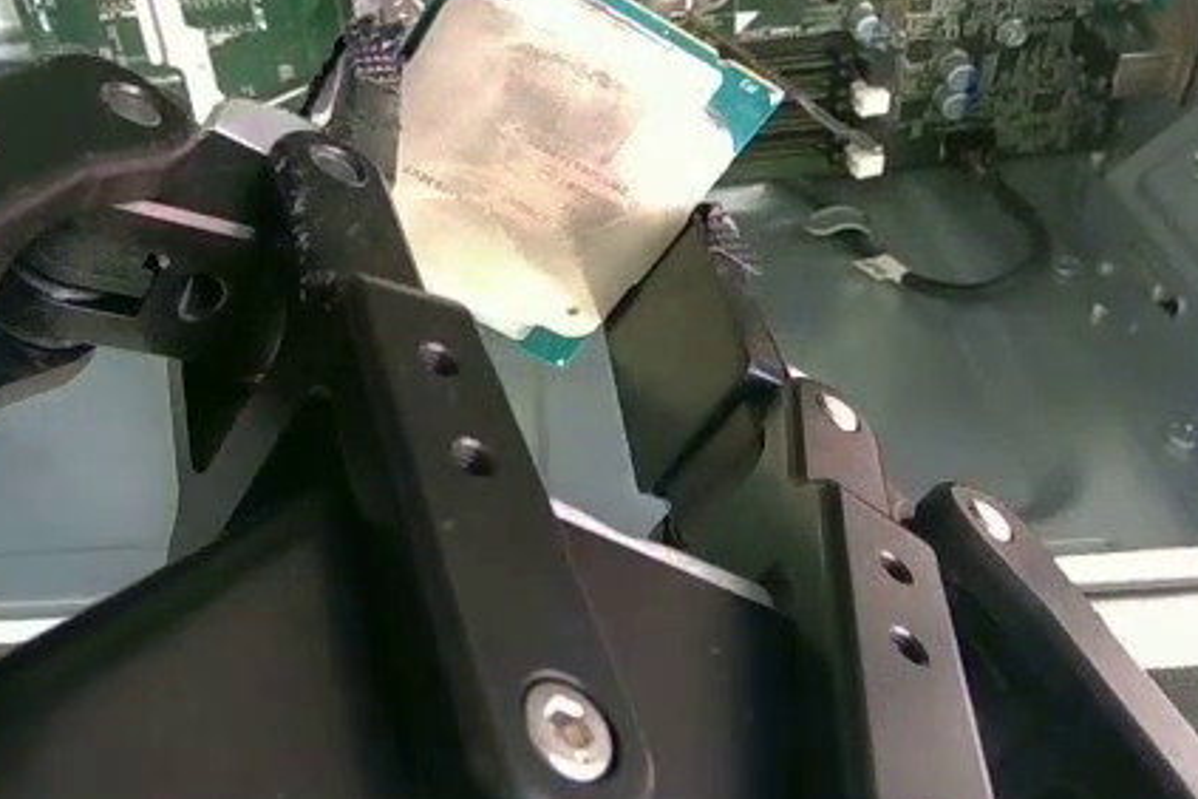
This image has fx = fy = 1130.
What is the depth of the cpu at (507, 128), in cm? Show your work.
Physical size ≈ 4.2 cm
Opposite edges: (403, 65), (679, 234)
Apparent size = √((679 − 403)² + (234 − 65)²) = 324 px
Depth = focal length × physical size / apparent size = 1130 × 4.2 / 324 = 14.6 cm
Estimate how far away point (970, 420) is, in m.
0.259
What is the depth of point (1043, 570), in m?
0.106
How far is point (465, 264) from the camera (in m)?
0.153
